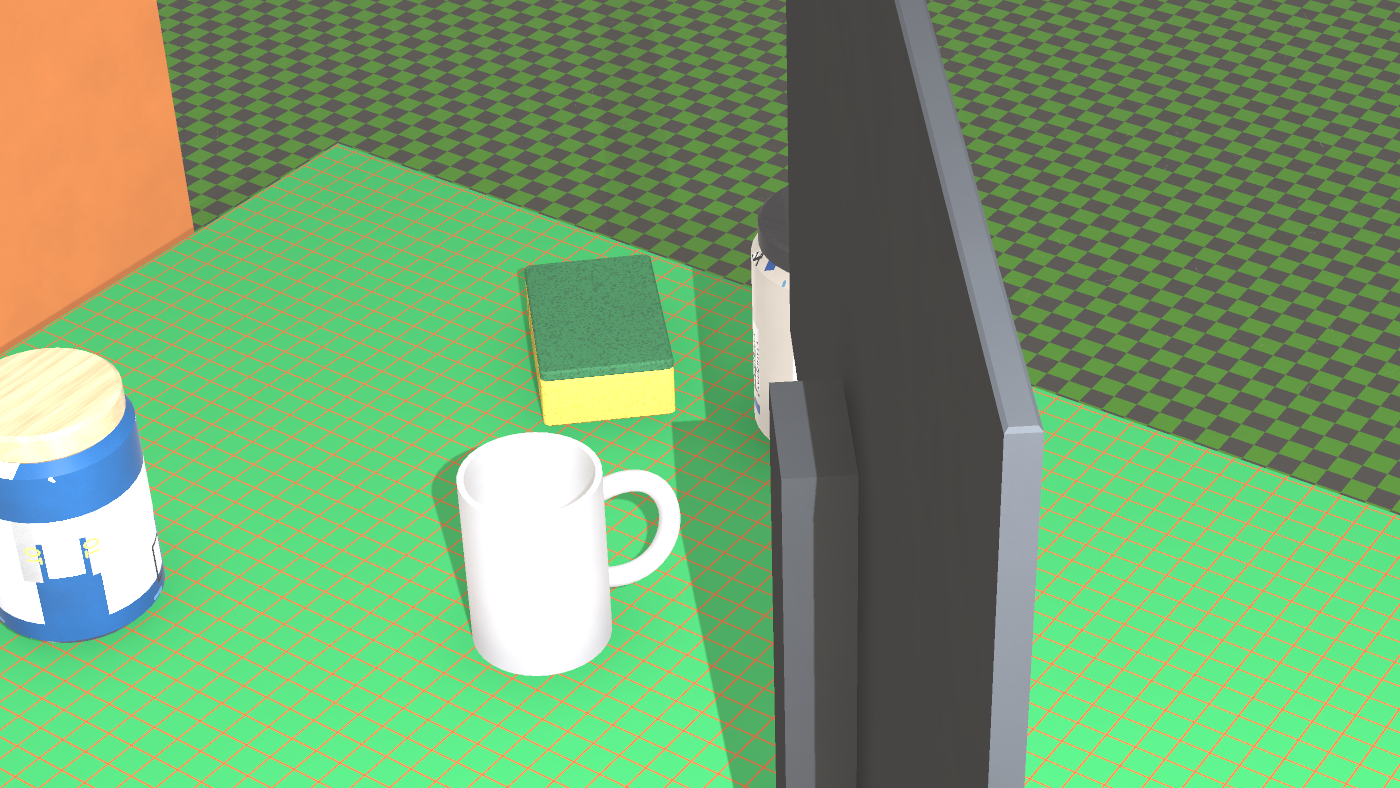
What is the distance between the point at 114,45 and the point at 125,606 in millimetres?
541

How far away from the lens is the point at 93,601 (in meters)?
1.21

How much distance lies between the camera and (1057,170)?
3.03 meters

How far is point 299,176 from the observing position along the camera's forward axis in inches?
62.04

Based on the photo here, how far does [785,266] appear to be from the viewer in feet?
4.15

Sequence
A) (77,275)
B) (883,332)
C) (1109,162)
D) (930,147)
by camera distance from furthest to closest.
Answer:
1. (1109,162)
2. (77,275)
3. (883,332)
4. (930,147)

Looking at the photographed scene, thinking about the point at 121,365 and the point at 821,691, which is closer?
the point at 821,691

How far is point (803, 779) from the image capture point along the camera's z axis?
92.0 cm

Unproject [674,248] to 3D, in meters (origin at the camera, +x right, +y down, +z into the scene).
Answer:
(-0.028, -0.162, 2.913)

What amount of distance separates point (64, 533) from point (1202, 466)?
1.817ft

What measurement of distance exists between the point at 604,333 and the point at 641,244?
5.137 feet

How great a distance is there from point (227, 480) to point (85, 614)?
0.14 m

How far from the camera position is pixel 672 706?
1175 mm

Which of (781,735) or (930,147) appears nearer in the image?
(930,147)

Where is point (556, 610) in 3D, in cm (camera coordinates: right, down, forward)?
(-6.4, 9.7, 117.5)

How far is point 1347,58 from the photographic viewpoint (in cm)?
323.1

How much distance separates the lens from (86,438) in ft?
3.83

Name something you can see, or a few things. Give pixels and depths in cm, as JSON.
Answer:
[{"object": "mug", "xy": [550, 555], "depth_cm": 115.6}]
